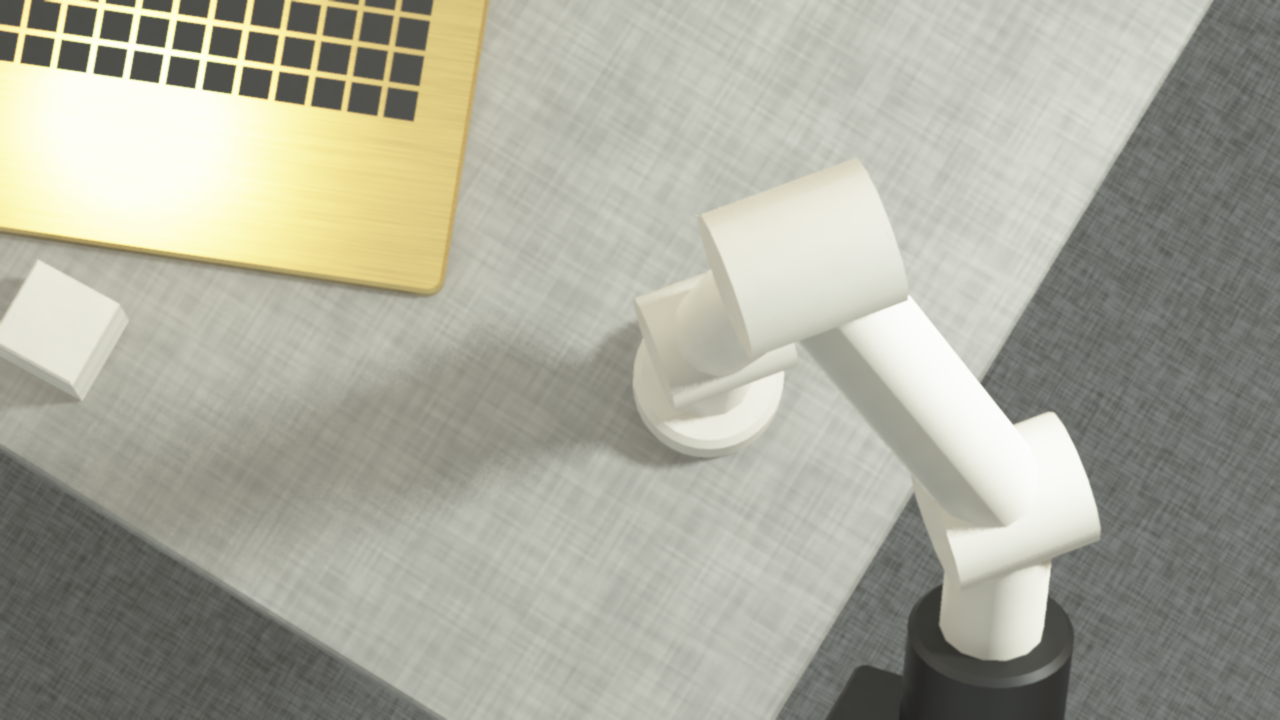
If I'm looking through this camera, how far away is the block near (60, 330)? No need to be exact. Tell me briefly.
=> Roughly 2.1 meters from the viewpoint.
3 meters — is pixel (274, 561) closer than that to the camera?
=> Yes.
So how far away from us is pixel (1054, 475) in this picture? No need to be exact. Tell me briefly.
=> It's about 1.7 meters away.
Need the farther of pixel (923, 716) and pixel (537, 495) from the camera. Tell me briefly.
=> Pixel (537, 495) is deeper.
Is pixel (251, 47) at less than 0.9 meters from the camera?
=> No.
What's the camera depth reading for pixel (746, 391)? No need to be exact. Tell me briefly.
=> I'd estimate 2.1 meters.
